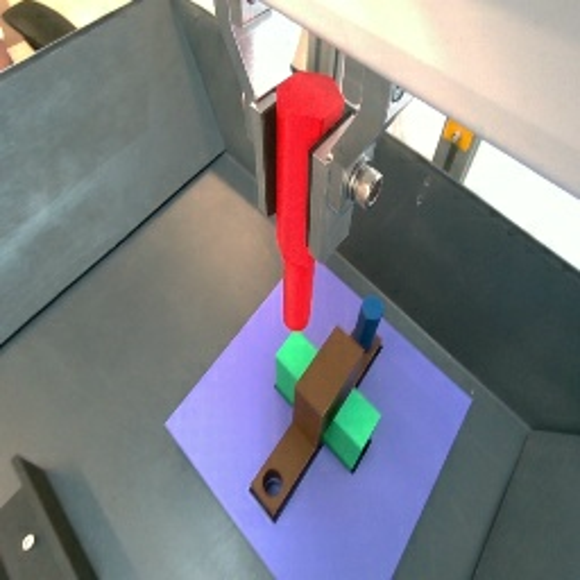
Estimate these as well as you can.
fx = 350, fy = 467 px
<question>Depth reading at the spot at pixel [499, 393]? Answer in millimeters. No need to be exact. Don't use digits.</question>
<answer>Four hundred twenty-seven millimetres.</answer>
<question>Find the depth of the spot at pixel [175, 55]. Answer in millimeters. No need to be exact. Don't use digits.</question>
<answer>Five hundred fifty-eight millimetres.</answer>
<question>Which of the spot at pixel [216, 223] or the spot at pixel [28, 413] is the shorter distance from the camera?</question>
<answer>The spot at pixel [28, 413].</answer>
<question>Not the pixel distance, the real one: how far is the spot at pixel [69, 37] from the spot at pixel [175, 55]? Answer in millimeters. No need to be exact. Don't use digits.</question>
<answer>One hundred forty-six millimetres.</answer>
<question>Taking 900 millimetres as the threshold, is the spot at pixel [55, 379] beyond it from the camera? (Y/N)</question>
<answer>N.</answer>
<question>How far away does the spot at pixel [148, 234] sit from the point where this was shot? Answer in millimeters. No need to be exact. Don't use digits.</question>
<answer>Five hundred thirty-four millimetres.</answer>
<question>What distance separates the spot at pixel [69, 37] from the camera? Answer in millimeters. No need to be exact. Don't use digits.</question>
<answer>Four hundred eighty-six millimetres.</answer>
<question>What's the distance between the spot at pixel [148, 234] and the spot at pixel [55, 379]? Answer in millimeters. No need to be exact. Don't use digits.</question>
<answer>One hundred ninety-three millimetres.</answer>
